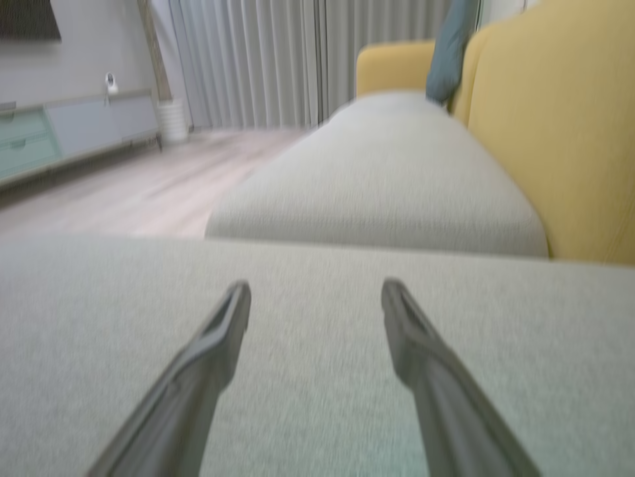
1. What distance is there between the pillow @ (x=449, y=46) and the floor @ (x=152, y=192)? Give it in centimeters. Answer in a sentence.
The distance separating the pillow @ (x=449, y=46) and the floor @ (x=152, y=192) is roughly 164 centimeters.
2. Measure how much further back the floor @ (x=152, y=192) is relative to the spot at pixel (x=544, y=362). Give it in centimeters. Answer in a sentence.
The depth of the floor @ (x=152, y=192) minus the depth of the spot at pixel (x=544, y=362) comes out to 165 centimeters.
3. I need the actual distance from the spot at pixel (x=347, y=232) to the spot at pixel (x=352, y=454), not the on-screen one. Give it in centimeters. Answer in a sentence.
The distance from the spot at pixel (x=347, y=232) to the spot at pixel (x=352, y=454) is 38 centimeters.
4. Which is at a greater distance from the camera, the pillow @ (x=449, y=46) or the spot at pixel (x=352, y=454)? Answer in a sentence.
Depth comparison of the pillow @ (x=449, y=46) and the spot at pixel (x=352, y=454): the farther is the pillow @ (x=449, y=46).
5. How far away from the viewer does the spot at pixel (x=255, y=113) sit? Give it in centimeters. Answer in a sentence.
The camera's distance to the spot at pixel (x=255, y=113) comes out to 370 centimeters.
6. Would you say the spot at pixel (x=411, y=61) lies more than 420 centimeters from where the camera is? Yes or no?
no
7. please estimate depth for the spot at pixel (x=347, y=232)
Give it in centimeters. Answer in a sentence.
From the lens, the spot at pixel (x=347, y=232) is about 50 centimeters away.
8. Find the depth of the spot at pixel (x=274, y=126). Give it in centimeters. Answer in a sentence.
The spot at pixel (x=274, y=126) lies at roughly 370 centimeters from the camera.
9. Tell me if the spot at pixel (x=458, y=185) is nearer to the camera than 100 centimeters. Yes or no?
yes
